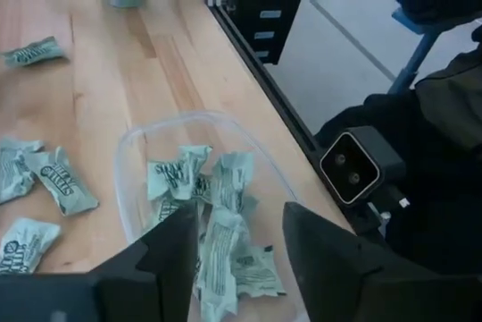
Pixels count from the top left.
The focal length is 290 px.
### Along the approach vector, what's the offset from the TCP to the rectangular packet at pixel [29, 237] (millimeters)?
approximately 52 mm

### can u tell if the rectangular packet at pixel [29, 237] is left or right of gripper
left

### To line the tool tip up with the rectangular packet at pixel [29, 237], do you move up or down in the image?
down

